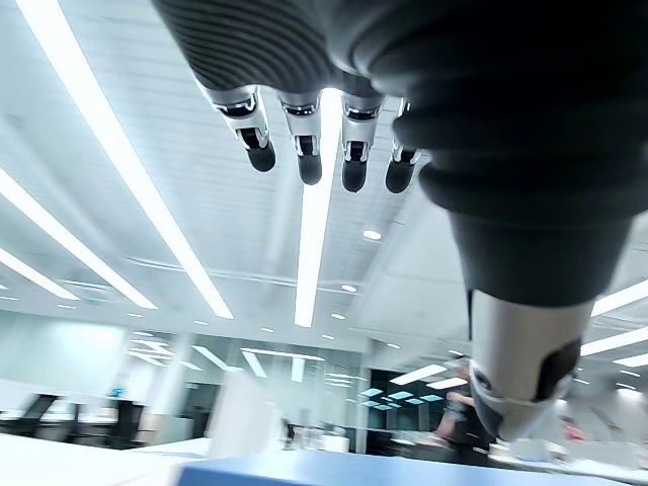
1. I want to know how far the spot at pixel <292, 46> is from the camera. Answer in a sentence.
That's 7.2 centimetres.
2. Along the viewing direction, how far away is the spot at pixel <534, 326>? Tell me briefly.
About 7.2 centimetres.
3. distance camera the spot at pixel <231, 63>
Tell me briefly.
Around 7.8 centimetres.
4. Looking at this photo, what's the depth of the spot at pixel <613, 272>? Answer in a sentence.
The depth is 7.0 centimetres.
5. Range to the spot at pixel <355, 48>? Tell me briefly.
About 6.1 centimetres from the camera.
6. what depth is the spot at pixel <555, 319> at
Answer in a sentence.
I'd estimate 7.0 centimetres.
7. How much distance separates the camera from the spot at pixel <584, 271>? Tell me briefly.
About 6.6 centimetres.
8. Measure how far the spot at pixel <555, 319> and the spot at pixel <355, 48> are from each other. Tell me briefly.
Around 7.1 centimetres, point to point.
